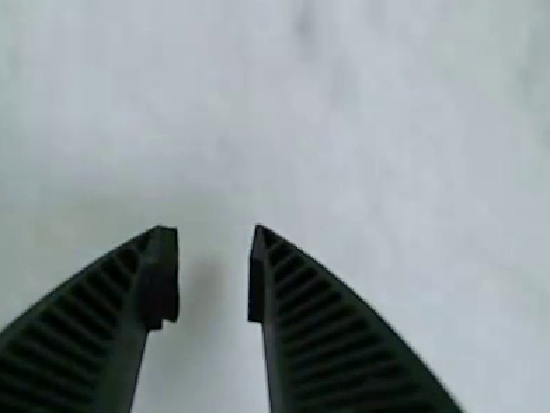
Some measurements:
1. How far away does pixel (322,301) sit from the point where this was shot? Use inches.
4.3 in
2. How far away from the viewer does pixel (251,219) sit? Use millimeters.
147 mm
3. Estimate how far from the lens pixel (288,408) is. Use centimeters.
8.7 cm
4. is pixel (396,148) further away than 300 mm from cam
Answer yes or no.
no
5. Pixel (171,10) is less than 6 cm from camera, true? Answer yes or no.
no
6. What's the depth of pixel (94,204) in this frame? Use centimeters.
14.8 cm
